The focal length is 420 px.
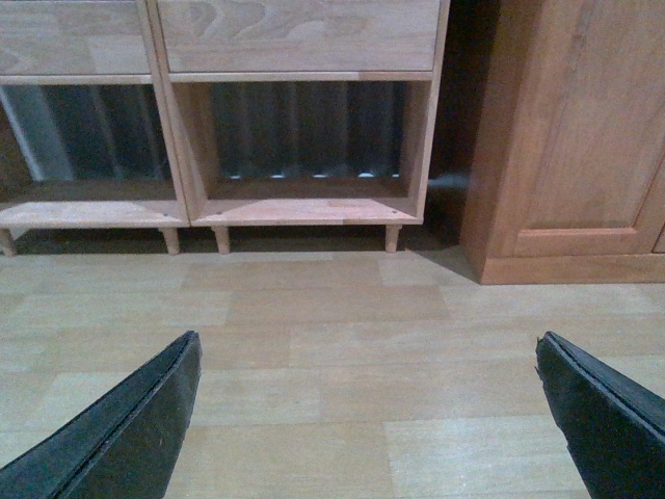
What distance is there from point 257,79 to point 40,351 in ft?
2.343

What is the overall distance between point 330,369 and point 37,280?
2.630ft

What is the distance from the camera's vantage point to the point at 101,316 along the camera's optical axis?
3.029 feet

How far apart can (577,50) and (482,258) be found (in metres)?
0.468

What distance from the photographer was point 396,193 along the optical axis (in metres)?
1.224

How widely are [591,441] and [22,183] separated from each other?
1532 millimetres

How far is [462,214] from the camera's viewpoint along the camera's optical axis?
1.087 metres

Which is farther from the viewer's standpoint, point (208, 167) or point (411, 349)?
point (208, 167)

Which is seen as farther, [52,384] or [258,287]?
[258,287]

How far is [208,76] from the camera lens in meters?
0.862

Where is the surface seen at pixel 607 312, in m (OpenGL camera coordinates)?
(0.624, -0.132, -0.931)

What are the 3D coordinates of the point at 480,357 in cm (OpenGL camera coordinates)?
(29.4, -20.4, -81.9)

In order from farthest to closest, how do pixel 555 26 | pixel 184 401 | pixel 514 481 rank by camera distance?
pixel 555 26 → pixel 514 481 → pixel 184 401

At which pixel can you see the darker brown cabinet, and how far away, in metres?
[561, 136], 0.840 metres

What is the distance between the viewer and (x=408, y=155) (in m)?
1.084

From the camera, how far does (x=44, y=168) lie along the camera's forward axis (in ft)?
4.148

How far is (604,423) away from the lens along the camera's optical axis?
0.257 ft

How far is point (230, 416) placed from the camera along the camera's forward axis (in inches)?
27.65
